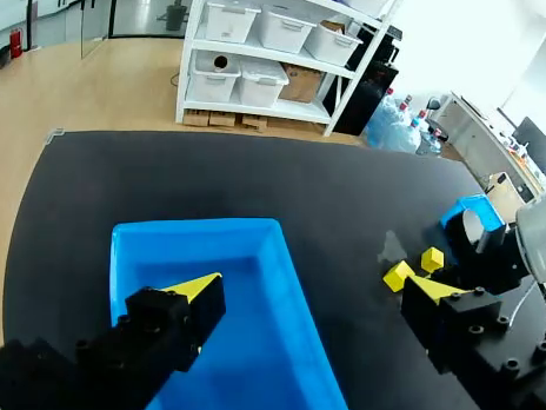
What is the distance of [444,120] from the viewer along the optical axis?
269.1cm

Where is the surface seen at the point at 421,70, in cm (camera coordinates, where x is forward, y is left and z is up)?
(196.1, -151.2, 141.1)

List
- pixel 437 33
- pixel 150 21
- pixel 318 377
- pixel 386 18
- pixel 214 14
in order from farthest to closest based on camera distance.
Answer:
pixel 150 21
pixel 437 33
pixel 386 18
pixel 214 14
pixel 318 377

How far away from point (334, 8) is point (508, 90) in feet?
10.844

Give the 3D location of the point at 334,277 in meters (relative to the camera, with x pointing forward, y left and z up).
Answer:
(0.313, -0.080, -0.097)

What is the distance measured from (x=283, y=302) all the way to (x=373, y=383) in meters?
0.161

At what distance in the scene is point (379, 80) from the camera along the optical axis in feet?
5.047

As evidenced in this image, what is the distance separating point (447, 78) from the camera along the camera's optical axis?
2038mm

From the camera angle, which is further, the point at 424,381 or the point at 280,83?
the point at 280,83

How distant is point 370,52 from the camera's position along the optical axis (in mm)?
1289

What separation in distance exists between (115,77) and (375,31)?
208.2 cm

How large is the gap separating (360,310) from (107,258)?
1.053ft

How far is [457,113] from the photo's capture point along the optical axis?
248.5cm

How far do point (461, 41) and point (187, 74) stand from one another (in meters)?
2.735

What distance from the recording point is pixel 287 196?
37.8 cm

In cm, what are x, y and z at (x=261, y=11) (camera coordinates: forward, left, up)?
(111.0, 11.4, 110.1)

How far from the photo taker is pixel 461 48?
1.716 m

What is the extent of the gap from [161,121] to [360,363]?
1644mm

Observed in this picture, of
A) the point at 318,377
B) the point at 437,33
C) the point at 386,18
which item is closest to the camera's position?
the point at 318,377

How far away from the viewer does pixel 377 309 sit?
11.68 inches

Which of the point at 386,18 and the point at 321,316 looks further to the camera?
the point at 386,18

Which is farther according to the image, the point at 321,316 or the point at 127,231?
the point at 321,316

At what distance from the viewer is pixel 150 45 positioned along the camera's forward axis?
2.076m
